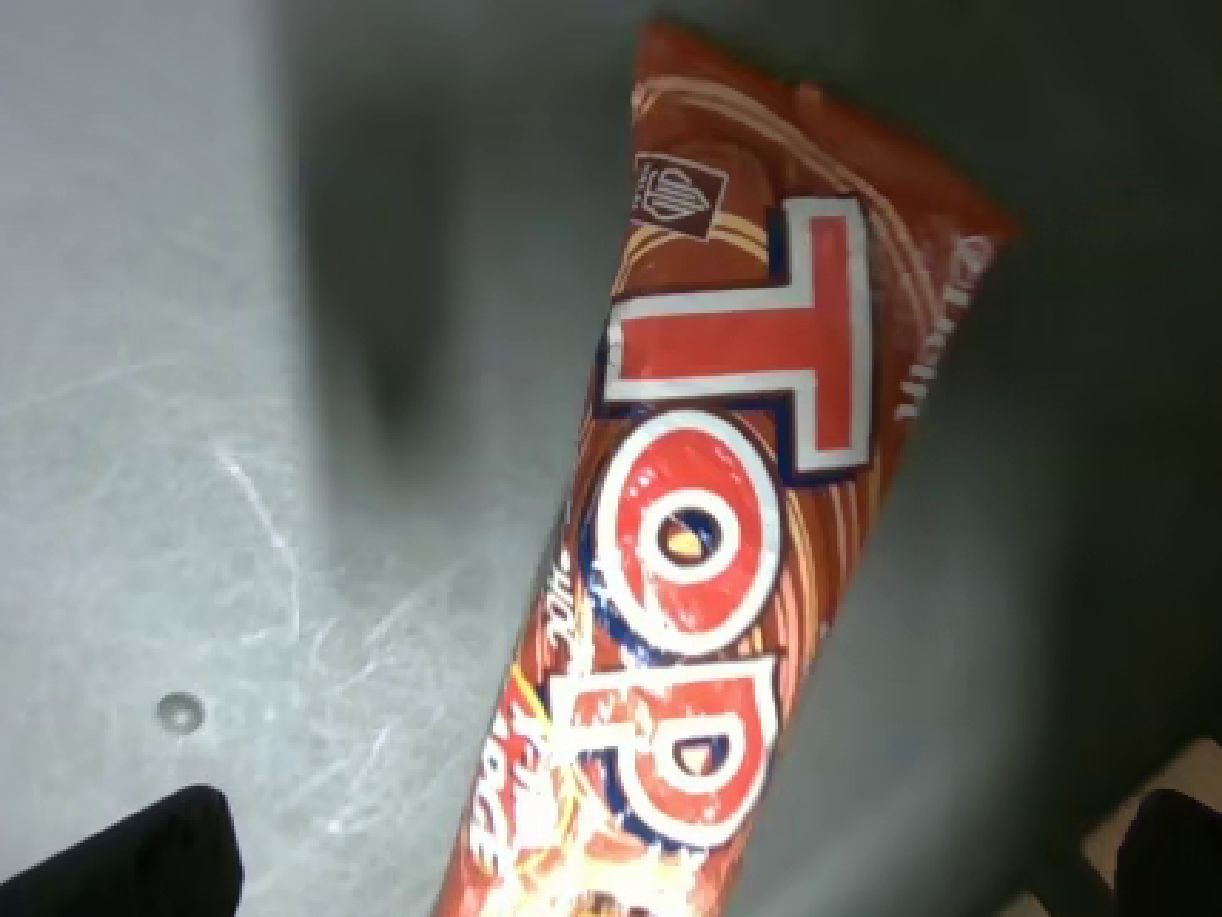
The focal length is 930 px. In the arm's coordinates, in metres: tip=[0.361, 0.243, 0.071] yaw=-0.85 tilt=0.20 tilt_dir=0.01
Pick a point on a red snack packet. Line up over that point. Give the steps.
Red snack packet: pixel (813, 240)
Where the gripper would land: (633, 691)
Gap right in the image ≈ 0.022 m
Gap up in the image ≈ 0.060 m
Image right, in the arm's axes = (cos(yaw), sin(yaw)) = (cos(-0.85), sin(-0.85)) = (0.660, -0.751)
Image up, in the arm's axes = (-sin(yaw), cos(yaw)) = (0.751, 0.660)
Move = gap right × image right + gap up × image up = 0.022 × (0.660, -0.751) + 0.060 × (0.751, 0.660) = (0.060, 0.023) m
Goal = tip + move = (0.361, 0.243) + (0.060, 0.023) = (0.421, 0.266) m
Distance to move = √(0.060² + 0.023²) = 0.064 m
Lined up to begin with (within 0.02 m)? 0.064 ≥ 0.02, so no
